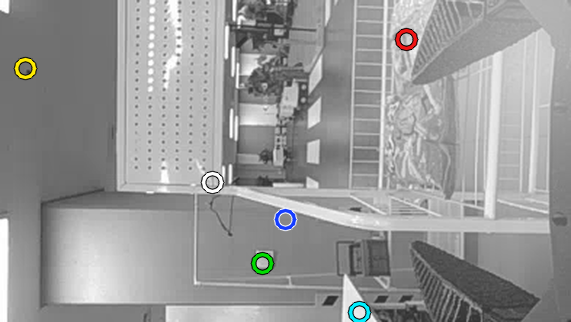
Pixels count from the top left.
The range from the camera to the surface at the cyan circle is 120 cm.
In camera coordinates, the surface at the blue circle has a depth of 223 cm.
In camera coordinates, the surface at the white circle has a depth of 59 cm.
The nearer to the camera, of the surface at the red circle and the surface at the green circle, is the surface at the red circle.
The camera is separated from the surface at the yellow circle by 194 cm.
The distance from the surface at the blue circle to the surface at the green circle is 35 cm.
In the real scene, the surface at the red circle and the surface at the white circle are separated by 41 cm, point to point.
